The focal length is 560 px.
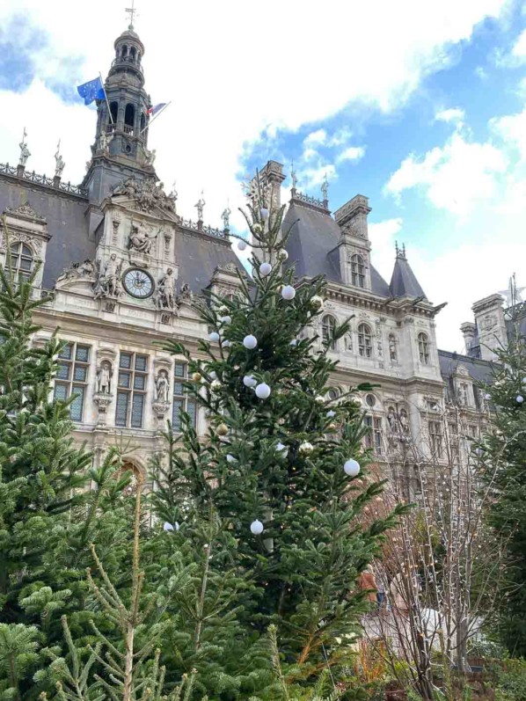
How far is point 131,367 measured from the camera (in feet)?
74.9

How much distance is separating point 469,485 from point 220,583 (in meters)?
5.18

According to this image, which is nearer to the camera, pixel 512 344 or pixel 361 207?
pixel 512 344

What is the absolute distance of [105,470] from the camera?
5223mm

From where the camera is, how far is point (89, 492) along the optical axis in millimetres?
5668

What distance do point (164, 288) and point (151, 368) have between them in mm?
3670

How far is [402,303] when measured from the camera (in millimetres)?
32344

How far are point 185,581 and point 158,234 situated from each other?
22278 mm

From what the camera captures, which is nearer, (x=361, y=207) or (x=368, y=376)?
(x=368, y=376)

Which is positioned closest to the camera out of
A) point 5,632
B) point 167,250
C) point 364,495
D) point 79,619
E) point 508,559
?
point 5,632

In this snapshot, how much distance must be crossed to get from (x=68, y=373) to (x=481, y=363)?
3179 centimetres

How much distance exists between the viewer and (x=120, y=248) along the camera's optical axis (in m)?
24.0

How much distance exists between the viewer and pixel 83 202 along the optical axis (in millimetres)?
27594

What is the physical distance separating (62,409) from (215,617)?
2486 mm

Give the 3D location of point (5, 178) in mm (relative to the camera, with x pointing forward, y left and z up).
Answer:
(25672, 11767, 7885)

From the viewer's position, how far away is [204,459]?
8.03 m

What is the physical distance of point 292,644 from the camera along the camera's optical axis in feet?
21.5

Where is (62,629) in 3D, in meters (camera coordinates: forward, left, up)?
(4.51, 1.61, -2.24)

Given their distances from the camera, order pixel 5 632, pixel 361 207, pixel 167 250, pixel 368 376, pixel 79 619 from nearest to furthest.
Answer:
pixel 5 632
pixel 79 619
pixel 167 250
pixel 368 376
pixel 361 207

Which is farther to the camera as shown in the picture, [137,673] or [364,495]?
[364,495]

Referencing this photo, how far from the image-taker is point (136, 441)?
21.8 meters

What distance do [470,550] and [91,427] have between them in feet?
51.4

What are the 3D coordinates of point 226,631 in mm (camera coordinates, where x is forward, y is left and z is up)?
(5336, 347, -2676)
